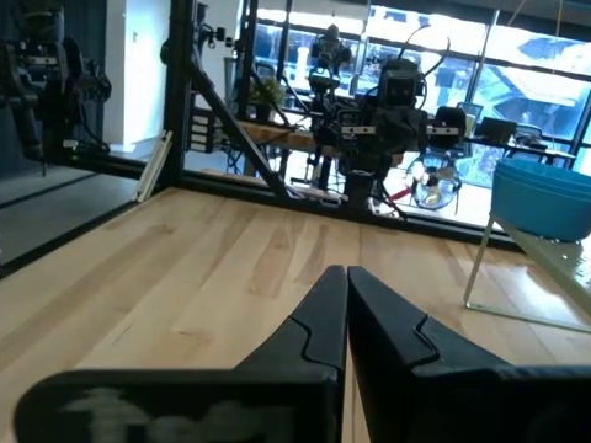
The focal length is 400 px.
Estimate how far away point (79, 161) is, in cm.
80.0
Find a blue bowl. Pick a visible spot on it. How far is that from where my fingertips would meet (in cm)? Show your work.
Where the fingertips would meet: at (355, 288), depth ≈ 10.9 cm
Blue bowl: at (549, 214), depth ≈ 37.7 cm
Forward = object depth − fingertip depth = 37.7 − 10.9 = 26.8 cm
Right of the fingertips ≈ 21.0 cm
Down from the fingertips ≈ -2.4 cm
Distance = √(forward² + right² + down²) = √(26.8² + 21.0² + (-2.4)²) = 34.1 cm
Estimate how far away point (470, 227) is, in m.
0.82
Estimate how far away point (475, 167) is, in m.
4.12
